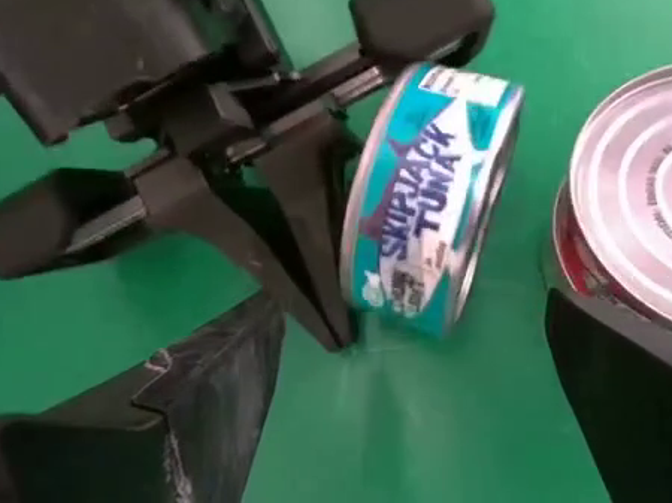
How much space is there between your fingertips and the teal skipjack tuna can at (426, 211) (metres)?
approx. 0.03m
